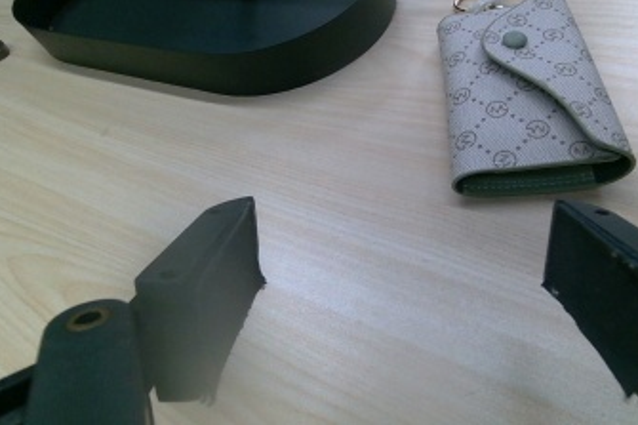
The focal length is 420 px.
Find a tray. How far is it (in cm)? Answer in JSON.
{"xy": [221, 29], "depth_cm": 27.8}
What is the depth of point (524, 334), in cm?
13.8
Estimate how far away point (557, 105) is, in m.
0.160
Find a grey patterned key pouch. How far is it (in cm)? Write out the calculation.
Location: (538, 138)
Opposite edges: (450, 124), (599, 77)
Apparent span = sqrt((599 - 450)^2 + (124 - 77)^2) = 156 px
Real span: about 6.0 cm
Distance = focal length * real span / apparent span = 420 * 6.0 / 156 = 16.2 cm
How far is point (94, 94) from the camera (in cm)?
26.6
